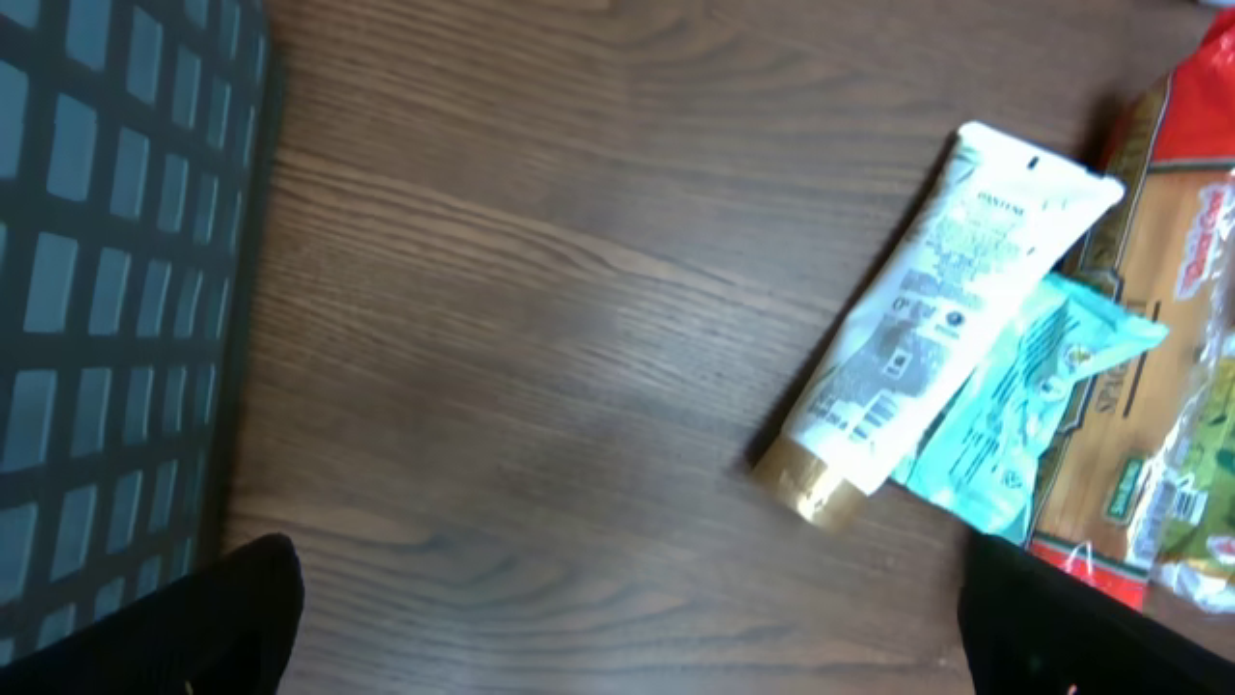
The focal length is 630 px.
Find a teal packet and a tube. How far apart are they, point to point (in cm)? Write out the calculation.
Teal packet: pixel (1073, 334), depth ≈ 28.1 cm
Tube: pixel (1017, 201), depth ≈ 29.0 cm
Difference across the image ≈ 6.5 cm
Depth difference = 29.0 - 28.1 = 0.9 cm
Total distance = √(difference across the image² + depth difference²) = √(6.5² + 0.9²) = 6.6 cm
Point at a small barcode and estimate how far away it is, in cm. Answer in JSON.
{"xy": [880, 412], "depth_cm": 27.2}
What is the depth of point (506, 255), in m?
0.31
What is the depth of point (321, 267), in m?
0.31
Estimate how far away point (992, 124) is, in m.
0.33
